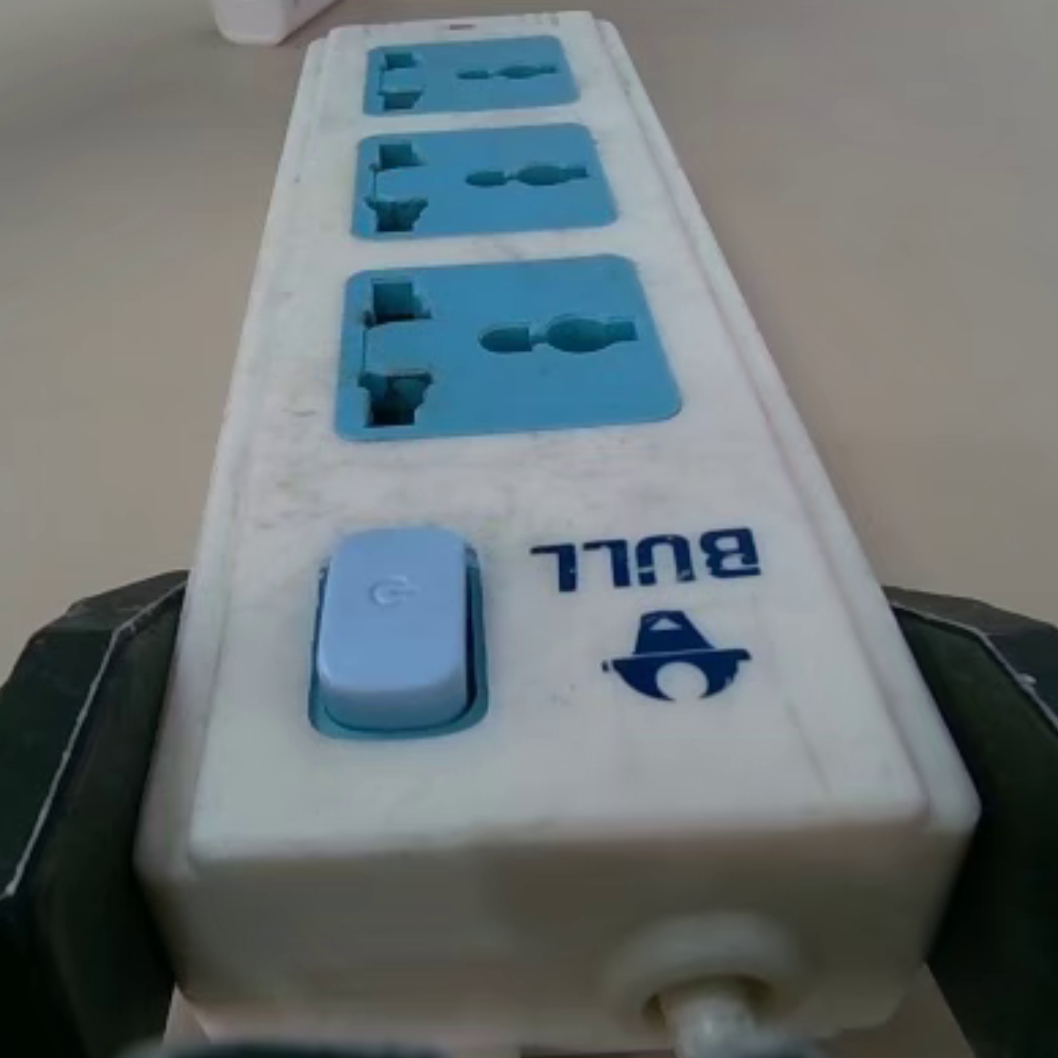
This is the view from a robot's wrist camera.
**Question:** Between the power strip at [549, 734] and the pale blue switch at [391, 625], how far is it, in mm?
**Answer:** 13 mm.

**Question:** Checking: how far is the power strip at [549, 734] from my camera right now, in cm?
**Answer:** 7.3 cm.

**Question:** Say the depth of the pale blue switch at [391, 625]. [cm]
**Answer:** 7.6 cm.

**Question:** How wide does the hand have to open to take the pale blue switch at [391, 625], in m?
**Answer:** 0.011 m.

